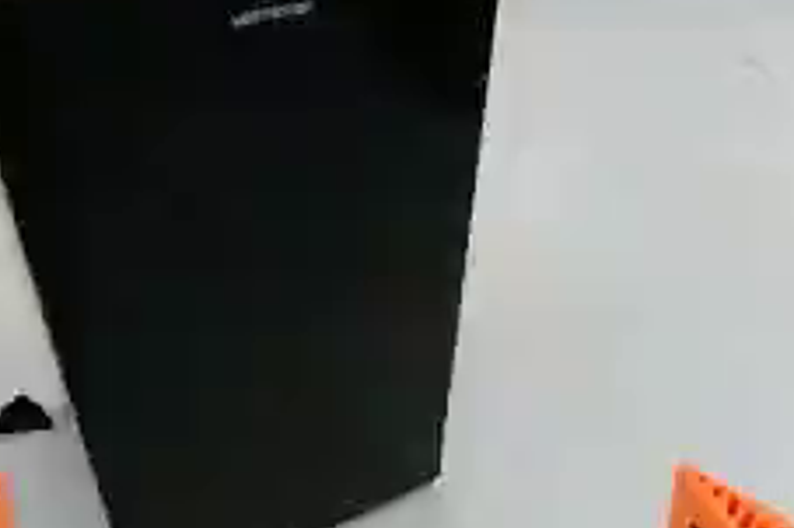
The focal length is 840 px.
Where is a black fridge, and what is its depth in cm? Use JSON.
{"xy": [225, 15], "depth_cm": 64.5}
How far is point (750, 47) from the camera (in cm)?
238.7
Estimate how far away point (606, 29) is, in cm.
247.5
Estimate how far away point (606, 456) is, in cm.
125.8
